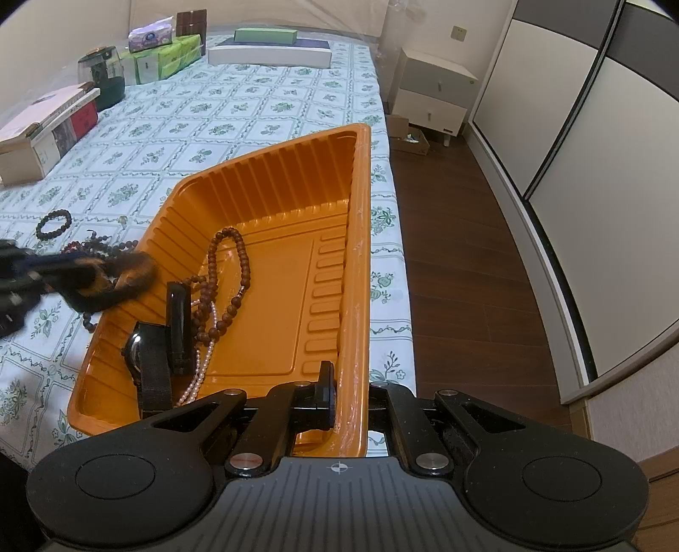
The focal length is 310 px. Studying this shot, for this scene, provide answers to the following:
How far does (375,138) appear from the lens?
498 mm

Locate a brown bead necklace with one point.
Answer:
(221, 280)

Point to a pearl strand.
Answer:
(199, 369)

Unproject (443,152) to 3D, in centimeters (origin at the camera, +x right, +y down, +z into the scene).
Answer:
(58.8, -79.2, 157.4)

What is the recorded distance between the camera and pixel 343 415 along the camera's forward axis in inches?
3.61

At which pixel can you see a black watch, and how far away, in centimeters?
(148, 356), 18.7 centimeters

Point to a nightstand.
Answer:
(433, 97)

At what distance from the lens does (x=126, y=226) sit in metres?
0.307

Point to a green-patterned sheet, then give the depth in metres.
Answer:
(255, 110), 0.511 metres

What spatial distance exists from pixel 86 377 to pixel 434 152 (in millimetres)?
1764

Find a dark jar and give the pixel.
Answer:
[102, 71]

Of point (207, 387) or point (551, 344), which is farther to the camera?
point (551, 344)

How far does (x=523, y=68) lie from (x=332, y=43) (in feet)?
3.156

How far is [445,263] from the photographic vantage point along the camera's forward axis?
1.077 metres

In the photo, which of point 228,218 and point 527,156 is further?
point 527,156

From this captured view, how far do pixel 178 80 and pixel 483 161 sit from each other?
5.017 ft

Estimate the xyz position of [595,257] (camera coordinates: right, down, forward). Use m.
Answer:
(0.850, -0.121, 0.786)

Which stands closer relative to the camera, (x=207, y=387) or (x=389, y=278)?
(x=207, y=387)

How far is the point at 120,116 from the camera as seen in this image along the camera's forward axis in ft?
1.558

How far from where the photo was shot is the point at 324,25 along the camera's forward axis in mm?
1247

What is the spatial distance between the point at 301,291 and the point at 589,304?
1032mm

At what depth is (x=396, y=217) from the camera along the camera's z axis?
370 millimetres

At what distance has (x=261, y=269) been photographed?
0.259m
